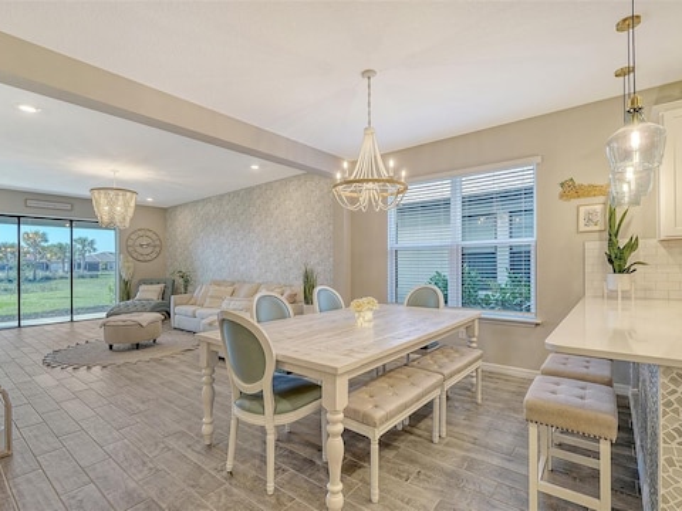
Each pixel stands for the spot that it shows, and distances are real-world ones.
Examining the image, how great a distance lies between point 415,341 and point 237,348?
3.71 ft

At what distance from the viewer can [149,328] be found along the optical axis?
16.8 ft

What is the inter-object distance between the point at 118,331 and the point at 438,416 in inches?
182

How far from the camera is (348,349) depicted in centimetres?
200

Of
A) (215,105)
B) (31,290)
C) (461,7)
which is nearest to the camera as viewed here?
(461,7)

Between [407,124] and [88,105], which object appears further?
[407,124]

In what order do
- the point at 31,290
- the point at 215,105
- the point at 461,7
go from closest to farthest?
1. the point at 461,7
2. the point at 215,105
3. the point at 31,290

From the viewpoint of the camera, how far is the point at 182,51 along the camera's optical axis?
2373 mm

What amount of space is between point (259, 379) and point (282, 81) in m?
2.30

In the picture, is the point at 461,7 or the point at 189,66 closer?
the point at 461,7

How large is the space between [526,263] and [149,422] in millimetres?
3898

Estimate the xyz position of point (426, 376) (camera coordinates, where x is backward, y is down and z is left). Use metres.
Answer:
(-2.38, 0.86, -0.61)

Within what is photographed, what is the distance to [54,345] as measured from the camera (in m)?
5.33

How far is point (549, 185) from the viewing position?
11.3ft

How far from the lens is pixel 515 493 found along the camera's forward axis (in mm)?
1868

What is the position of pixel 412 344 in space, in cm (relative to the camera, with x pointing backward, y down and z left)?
(-223, 59, -48)

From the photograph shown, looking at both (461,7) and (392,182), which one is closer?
(461,7)

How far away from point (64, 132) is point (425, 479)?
16.0 ft

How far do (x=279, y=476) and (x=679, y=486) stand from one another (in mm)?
1887

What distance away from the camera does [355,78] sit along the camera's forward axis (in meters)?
2.74

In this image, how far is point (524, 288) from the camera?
3.70 meters

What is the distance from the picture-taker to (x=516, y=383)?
3449 millimetres

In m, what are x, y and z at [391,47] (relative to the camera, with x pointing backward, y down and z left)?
(-2.36, -1.45, -0.35)
